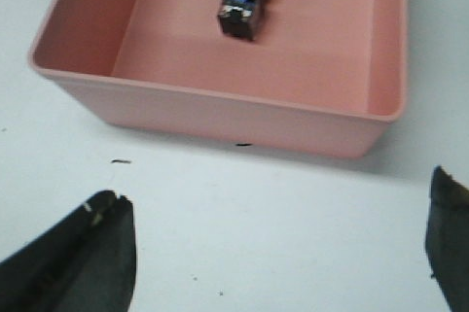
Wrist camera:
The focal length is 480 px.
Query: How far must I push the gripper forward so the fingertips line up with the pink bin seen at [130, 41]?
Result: Something like 31.3 cm.
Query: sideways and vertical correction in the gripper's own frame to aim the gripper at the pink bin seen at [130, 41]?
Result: It's 12.6 cm left and 3.7 cm down.
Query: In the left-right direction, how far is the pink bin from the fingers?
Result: Roughly 12.6 cm left for the pink bin.
